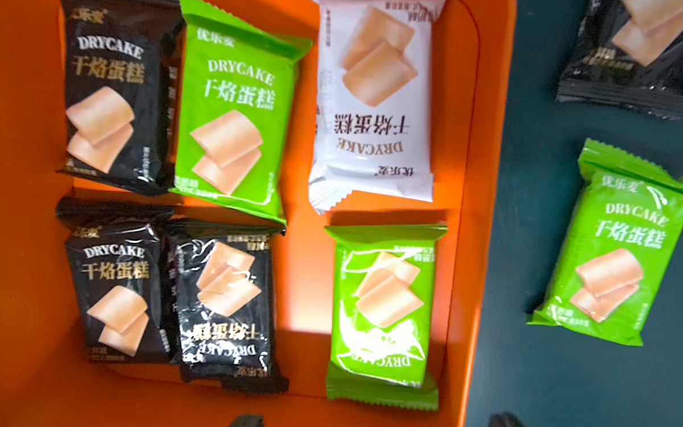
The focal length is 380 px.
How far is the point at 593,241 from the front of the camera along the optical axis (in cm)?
16.0

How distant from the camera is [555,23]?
16.1cm

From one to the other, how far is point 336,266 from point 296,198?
36mm

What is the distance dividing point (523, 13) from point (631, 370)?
0.553 feet

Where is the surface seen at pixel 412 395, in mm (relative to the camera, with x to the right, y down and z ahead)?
(35, 82, 181)

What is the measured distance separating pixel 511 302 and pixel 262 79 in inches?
5.91

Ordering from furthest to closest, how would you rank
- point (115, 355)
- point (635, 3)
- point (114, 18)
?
point (115, 355)
point (114, 18)
point (635, 3)

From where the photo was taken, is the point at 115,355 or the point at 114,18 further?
the point at 115,355

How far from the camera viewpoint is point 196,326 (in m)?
0.184

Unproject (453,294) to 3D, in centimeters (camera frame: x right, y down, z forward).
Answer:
(5.3, 3.5, 17.7)

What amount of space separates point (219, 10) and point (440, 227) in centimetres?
12.4

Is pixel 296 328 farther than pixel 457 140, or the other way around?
pixel 296 328

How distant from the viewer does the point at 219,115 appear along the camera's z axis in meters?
0.166

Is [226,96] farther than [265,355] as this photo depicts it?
No

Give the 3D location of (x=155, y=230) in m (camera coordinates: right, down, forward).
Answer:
(-0.084, 0.008, 0.179)

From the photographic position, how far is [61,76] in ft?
0.591

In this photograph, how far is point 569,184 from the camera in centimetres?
17.2

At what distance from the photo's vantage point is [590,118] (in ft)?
0.544

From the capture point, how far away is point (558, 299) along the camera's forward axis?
0.549 ft

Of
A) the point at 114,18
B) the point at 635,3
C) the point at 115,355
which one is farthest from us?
the point at 115,355

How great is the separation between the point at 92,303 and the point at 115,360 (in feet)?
0.096

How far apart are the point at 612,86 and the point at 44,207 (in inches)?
9.73

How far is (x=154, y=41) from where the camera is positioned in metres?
0.164
